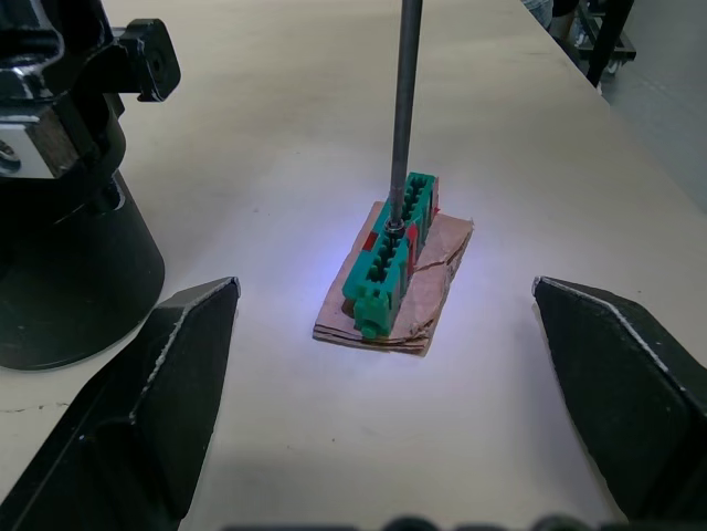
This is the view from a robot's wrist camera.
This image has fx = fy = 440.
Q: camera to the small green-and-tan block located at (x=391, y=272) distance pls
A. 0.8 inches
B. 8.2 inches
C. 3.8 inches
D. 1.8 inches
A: C. 3.8 inches
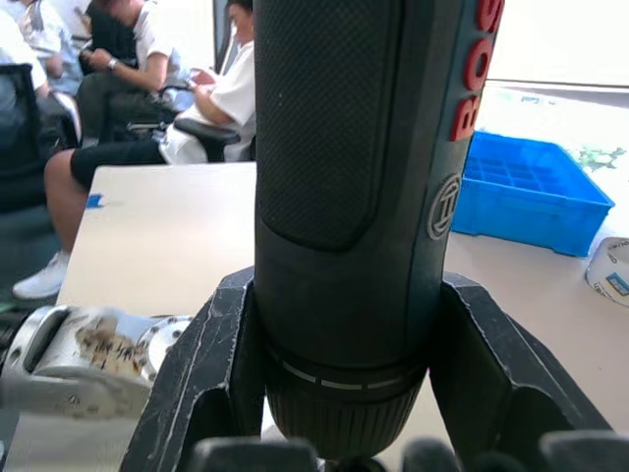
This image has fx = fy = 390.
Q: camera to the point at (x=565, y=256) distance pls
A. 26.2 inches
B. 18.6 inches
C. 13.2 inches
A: B. 18.6 inches
